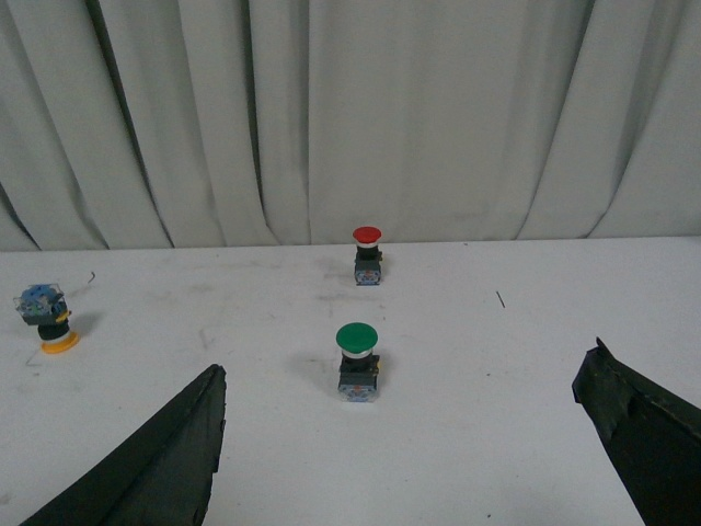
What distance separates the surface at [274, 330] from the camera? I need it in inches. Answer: 20.8 in.
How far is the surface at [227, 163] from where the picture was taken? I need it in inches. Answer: 23.9 in.
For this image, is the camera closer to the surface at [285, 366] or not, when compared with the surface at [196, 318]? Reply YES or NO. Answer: YES.
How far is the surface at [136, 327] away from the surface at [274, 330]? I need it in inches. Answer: 7.0 in.
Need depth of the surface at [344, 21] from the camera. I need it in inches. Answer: 20.0 in.
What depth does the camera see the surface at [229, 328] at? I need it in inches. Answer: 21.1 in.
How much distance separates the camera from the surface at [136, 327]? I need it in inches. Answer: 21.4 in.
